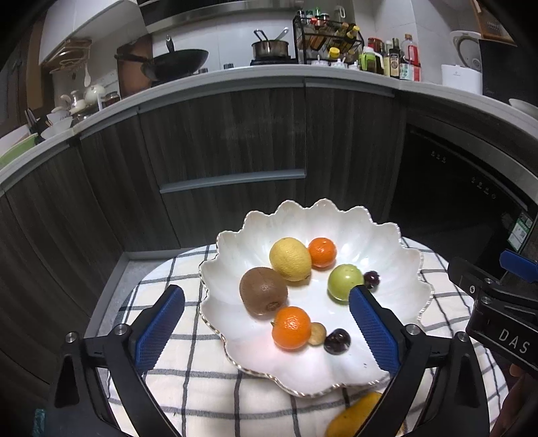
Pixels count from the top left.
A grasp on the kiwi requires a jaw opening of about 2 inches.
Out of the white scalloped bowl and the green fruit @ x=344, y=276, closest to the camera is the white scalloped bowl.
